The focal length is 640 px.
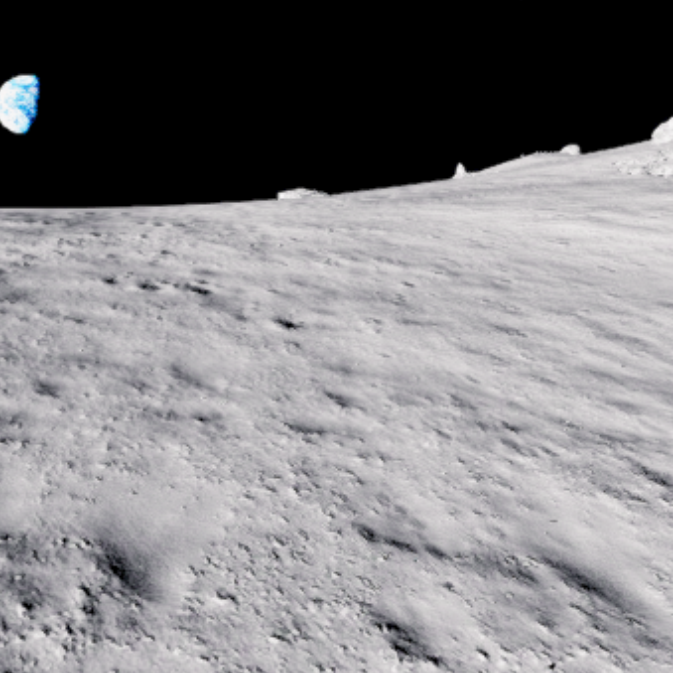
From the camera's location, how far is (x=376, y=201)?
32.3 meters

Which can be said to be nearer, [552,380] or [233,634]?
[233,634]

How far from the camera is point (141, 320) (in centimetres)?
1190

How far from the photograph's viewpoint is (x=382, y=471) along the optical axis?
7.46 m

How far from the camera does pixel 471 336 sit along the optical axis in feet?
39.7

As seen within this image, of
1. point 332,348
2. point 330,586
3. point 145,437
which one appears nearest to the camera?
point 330,586

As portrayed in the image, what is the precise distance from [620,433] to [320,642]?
5.53 meters

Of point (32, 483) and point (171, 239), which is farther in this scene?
point (171, 239)

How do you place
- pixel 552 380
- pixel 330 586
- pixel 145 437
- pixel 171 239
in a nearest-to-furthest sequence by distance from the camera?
pixel 330 586, pixel 145 437, pixel 552 380, pixel 171 239

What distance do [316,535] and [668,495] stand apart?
4.13 m

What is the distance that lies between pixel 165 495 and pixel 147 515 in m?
0.36

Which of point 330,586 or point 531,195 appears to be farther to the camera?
point 531,195

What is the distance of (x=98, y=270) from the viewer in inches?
620

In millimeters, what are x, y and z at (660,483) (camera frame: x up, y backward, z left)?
(-1687, -7697, -3771)

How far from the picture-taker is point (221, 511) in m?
6.46

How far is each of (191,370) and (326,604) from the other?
5166mm

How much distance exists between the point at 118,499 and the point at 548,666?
4135 millimetres

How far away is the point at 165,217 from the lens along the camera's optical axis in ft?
92.7

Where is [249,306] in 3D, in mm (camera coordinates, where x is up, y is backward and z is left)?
(656, -13232, 1843)

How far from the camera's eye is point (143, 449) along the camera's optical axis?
24.3 feet

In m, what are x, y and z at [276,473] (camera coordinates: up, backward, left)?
(-1.50, -7.22, 0.67)

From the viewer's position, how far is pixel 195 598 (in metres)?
5.32

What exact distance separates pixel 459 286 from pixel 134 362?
8404mm
